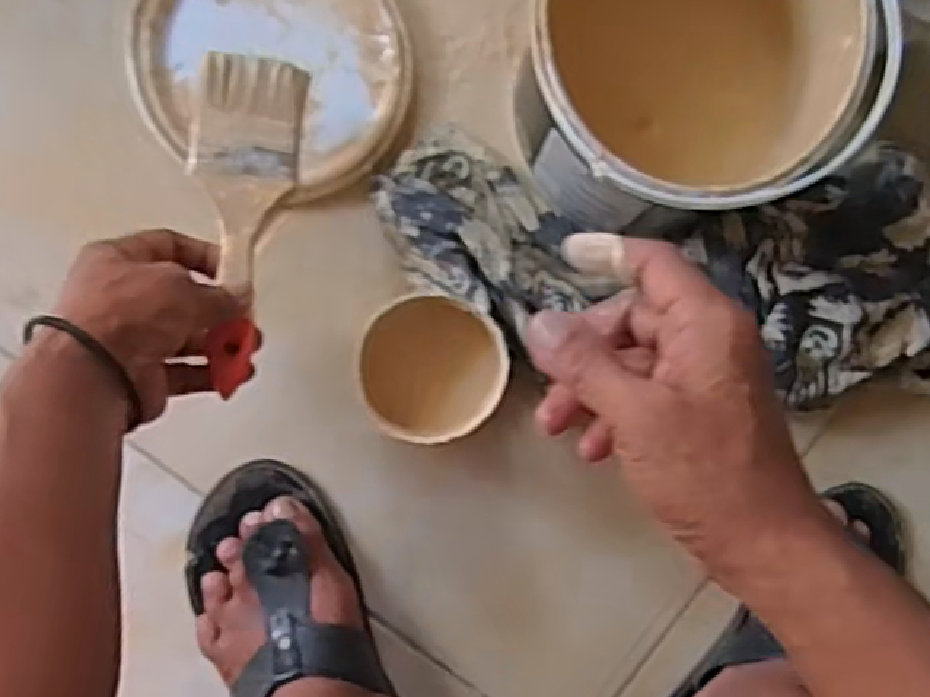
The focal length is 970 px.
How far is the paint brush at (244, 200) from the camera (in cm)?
57.7
